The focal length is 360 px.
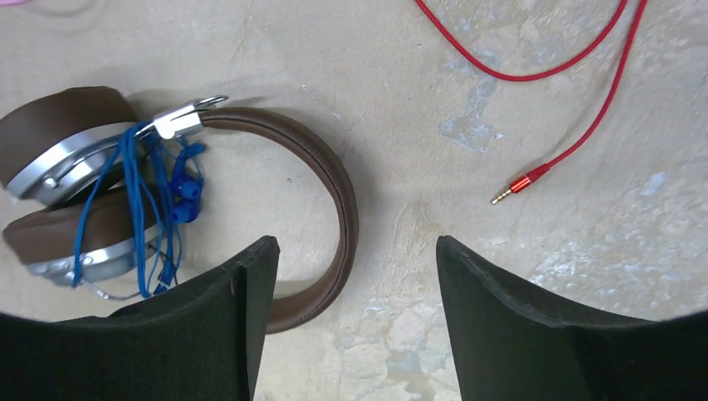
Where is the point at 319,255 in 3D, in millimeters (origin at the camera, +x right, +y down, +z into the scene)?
(-29, 34, 252)

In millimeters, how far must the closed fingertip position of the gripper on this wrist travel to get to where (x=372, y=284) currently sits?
108

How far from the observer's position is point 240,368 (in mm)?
103

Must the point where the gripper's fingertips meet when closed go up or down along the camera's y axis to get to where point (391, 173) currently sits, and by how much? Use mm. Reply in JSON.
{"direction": "up", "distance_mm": 36}

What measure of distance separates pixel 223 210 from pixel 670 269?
292mm

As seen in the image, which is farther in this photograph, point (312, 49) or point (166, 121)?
point (312, 49)

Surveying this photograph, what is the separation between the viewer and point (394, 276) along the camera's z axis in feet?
0.811

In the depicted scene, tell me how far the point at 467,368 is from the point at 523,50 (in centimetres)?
18.0

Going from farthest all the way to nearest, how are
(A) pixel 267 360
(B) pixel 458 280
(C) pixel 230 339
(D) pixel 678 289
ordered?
(A) pixel 267 360 → (D) pixel 678 289 → (B) pixel 458 280 → (C) pixel 230 339

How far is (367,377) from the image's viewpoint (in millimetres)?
267

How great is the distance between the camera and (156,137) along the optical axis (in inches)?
8.79

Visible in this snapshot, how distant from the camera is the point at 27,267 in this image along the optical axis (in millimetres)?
205

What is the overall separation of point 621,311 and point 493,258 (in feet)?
0.288

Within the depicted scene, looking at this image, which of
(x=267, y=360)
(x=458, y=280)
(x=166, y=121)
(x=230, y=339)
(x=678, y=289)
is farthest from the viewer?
(x=267, y=360)

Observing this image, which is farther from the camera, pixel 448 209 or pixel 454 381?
pixel 454 381

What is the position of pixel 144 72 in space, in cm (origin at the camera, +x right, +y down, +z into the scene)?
(-14.6, -9.1, 24.2)

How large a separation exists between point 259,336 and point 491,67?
190 millimetres

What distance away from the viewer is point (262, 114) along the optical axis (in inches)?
8.04

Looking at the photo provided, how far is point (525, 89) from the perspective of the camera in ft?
0.693

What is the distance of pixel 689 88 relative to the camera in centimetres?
19.9

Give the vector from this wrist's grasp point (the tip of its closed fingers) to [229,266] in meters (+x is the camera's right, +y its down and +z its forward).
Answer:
(-0.038, 0.003, -0.040)

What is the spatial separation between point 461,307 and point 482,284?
0.024 metres

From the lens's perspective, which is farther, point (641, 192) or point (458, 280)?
point (641, 192)

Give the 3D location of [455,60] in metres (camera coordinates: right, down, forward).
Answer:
(0.056, -0.086, 0.213)

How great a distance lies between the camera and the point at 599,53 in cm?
20.2

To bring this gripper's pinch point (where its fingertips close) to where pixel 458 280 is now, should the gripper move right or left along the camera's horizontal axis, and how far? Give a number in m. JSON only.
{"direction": "right", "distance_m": 0.034}

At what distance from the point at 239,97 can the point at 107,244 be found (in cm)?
11.8
